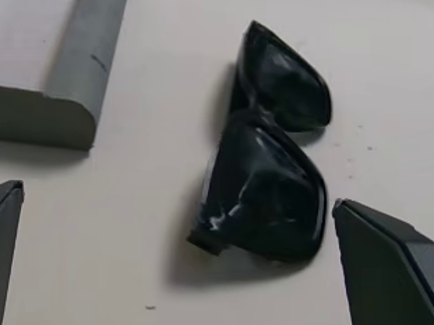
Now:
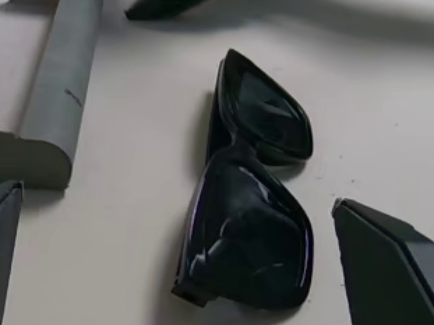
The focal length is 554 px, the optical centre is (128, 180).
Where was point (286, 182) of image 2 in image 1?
[303, 146]
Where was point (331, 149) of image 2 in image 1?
[350, 119]
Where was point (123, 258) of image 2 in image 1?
[143, 212]
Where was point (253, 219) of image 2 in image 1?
[267, 178]
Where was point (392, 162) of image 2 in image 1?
[412, 131]
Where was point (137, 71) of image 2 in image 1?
[162, 43]
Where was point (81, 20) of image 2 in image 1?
out of view
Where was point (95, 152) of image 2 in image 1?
[119, 116]
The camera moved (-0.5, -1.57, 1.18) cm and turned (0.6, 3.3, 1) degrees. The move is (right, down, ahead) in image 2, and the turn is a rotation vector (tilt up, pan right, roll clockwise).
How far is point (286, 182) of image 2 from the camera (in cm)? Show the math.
In image 1: (303, 146)
Lens distortion: small
Corrected for the turn = (303, 146) rotated by (-0.6, -3.3, -1) degrees = (268, 150)
Disparity in y = 150 − 182 = -32 px
Pixels from centre = 150 − 180 = -30 px
Depth = (focal length × move down − pixels from centre × move ahead) ÷ disparity = (554 × (-1.57) − (-30) × 1.18) ÷ (-32) = (-869.78 − (-35.4)) ÷ (-32) = -834.38 ÷ (-32) = 26.1 cm
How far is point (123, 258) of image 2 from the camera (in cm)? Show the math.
In image 1: (143, 212)
Lens distortion: small
Corrected for the turn = (143, 212) rotated by (-0.6, -3.3, -1) degrees = (112, 218)
Disparity in y = 218 − 258 = -40 px
Pixels from centre = 218 − 180 = 38 px
Depth = (focal length × move down − pixels from centre × move ahead) ÷ disparity = (554 × (-1.57) − 38 × 1.18) ÷ (-40) = (-869.78 − 44.84) ÷ (-40) = -914.62 ÷ (-40) = 22.9 cm
